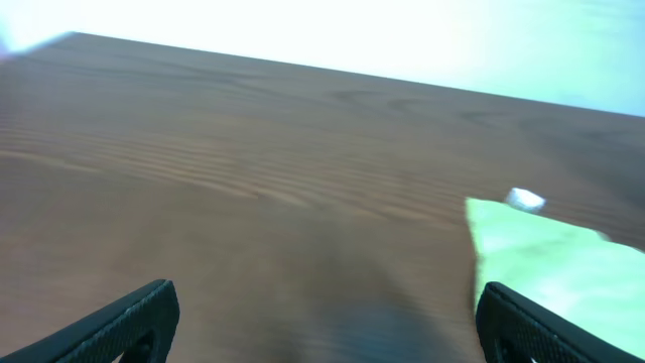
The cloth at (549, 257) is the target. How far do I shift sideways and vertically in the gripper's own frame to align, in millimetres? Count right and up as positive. [+187, -103]
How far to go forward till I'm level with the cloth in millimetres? 145
